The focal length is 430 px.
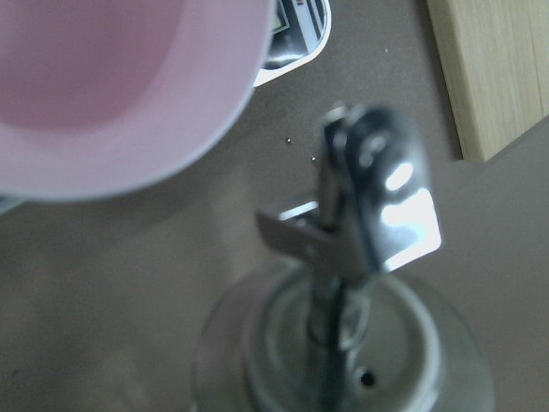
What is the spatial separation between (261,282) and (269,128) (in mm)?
94

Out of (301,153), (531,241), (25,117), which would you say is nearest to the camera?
(25,117)

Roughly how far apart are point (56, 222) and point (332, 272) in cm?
13.6

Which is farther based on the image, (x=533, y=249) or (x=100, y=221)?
(x=533, y=249)

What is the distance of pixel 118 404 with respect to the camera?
224 millimetres

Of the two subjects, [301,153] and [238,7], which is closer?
[238,7]

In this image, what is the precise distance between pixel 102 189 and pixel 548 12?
31.5 cm

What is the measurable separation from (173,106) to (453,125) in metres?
0.23

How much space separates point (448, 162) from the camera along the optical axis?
0.29 meters

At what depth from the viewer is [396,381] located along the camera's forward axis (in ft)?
0.45

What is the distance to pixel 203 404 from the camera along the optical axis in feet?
0.48

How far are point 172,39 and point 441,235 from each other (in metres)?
0.25

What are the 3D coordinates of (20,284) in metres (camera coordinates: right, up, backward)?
(-0.111, -0.034, -0.189)

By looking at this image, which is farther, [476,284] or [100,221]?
[476,284]

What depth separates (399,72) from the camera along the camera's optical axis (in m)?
0.26

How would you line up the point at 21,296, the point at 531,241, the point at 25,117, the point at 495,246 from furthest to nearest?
1. the point at 531,241
2. the point at 495,246
3. the point at 21,296
4. the point at 25,117

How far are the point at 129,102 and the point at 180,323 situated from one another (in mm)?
141

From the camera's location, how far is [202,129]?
8.9 centimetres

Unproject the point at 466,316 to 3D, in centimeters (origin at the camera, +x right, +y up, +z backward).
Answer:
(15.4, -8.8, -34.5)

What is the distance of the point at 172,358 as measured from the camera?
0.23 m

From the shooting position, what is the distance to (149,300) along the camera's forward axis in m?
0.22

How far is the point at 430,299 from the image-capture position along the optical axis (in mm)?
158

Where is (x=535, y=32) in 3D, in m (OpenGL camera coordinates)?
(0.169, 0.112, -0.279)
